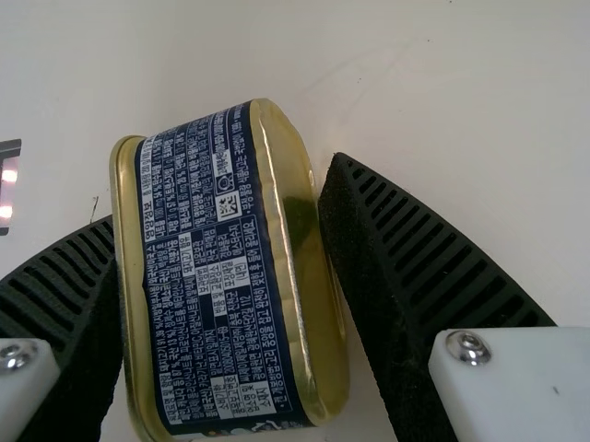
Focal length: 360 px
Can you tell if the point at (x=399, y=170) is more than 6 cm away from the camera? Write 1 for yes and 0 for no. 1
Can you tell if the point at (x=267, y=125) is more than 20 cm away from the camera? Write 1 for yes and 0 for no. 0
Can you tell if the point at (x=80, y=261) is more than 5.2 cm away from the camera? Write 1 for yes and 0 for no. 1
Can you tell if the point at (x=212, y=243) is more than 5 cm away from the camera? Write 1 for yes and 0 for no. 1
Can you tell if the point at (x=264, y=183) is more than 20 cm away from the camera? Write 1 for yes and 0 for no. 0
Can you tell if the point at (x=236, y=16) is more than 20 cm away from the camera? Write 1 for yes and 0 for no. 0
